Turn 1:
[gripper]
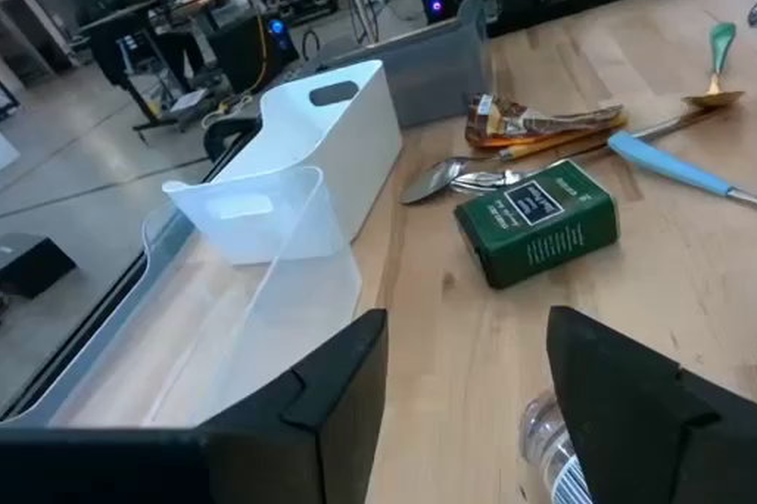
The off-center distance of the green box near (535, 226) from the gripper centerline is 0.050 metres right.
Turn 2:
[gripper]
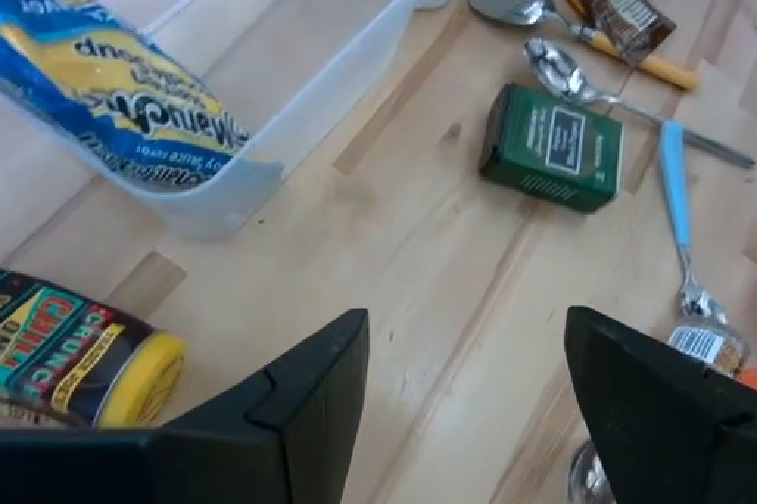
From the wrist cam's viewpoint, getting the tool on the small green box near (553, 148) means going up.
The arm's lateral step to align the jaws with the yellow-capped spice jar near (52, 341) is 0.160 metres left.
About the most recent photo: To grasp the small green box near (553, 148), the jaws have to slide right.
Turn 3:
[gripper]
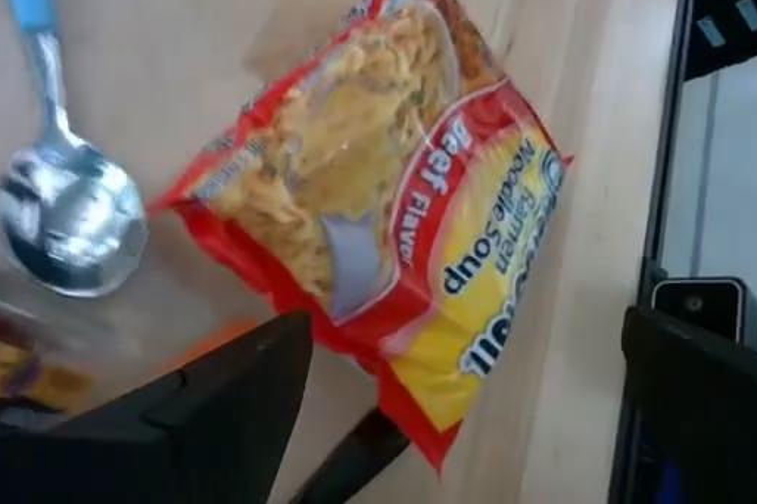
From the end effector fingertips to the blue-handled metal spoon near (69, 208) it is 0.096 metres.
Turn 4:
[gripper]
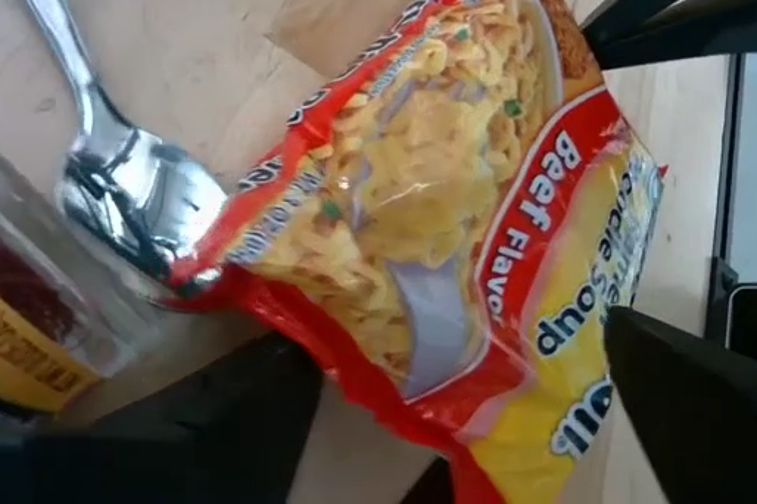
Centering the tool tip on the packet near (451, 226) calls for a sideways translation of 0.005 metres left.
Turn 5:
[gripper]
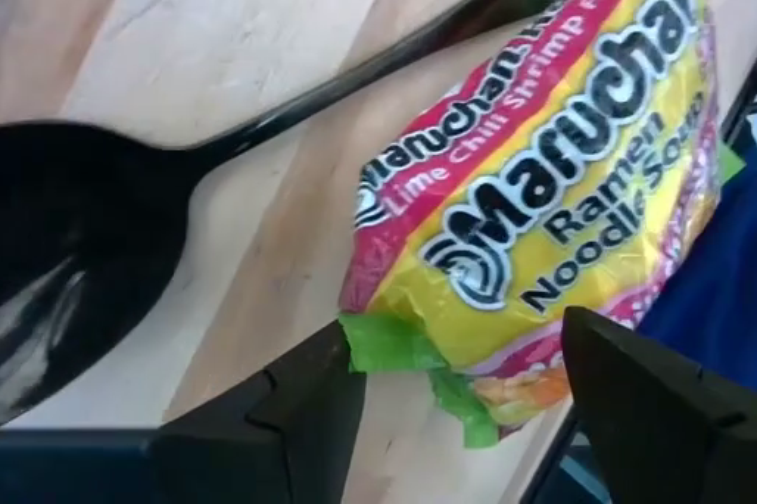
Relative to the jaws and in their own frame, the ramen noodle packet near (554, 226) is 0.017 metres right, 0.024 metres up and 0.000 metres back.
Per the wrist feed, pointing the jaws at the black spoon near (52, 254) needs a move up.
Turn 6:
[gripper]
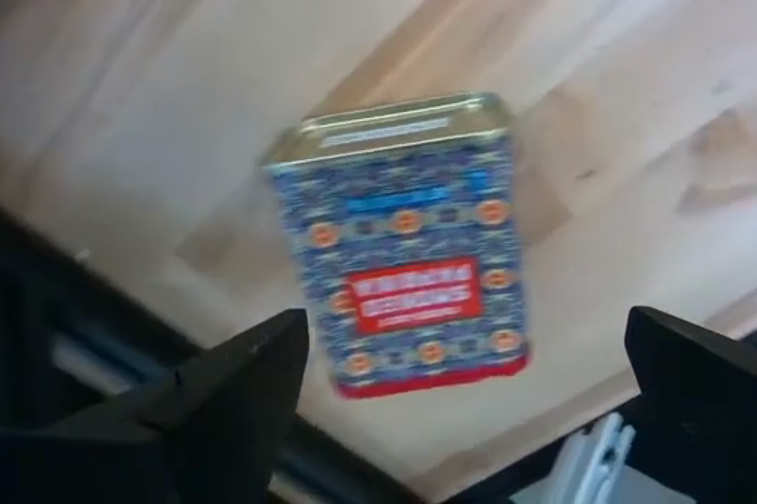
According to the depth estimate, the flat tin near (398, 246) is 0.124 metres from the camera.
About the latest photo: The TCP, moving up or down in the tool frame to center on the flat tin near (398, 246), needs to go 0.012 metres up.
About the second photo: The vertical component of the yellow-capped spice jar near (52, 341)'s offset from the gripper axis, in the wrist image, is 0.046 metres down.
